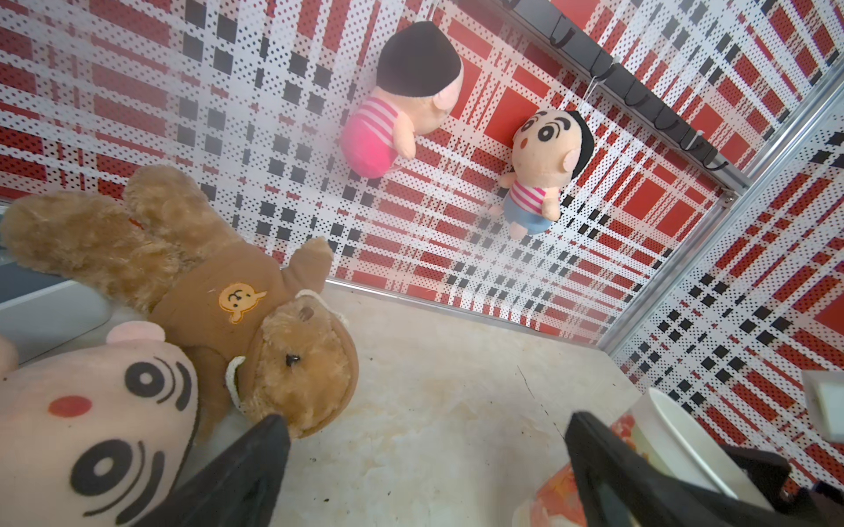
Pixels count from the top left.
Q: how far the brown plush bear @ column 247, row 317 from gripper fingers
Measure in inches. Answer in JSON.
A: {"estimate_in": 9.6}
